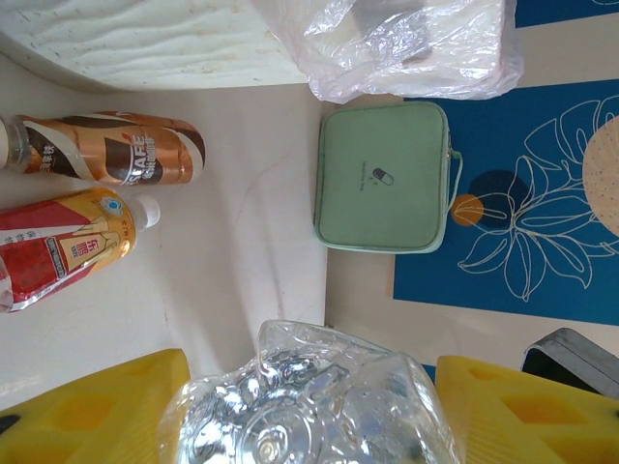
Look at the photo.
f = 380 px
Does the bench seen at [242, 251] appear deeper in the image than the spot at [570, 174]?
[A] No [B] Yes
A

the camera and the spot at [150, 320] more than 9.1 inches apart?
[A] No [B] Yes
B

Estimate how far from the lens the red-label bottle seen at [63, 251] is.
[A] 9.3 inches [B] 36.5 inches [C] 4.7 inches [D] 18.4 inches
A

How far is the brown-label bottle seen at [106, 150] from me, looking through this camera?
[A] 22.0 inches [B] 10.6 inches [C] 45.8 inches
B

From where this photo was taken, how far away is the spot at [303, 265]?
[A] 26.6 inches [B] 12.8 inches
A

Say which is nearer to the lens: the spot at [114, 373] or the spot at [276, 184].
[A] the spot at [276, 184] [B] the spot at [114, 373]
B

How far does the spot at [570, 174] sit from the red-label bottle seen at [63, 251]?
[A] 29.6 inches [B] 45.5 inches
A

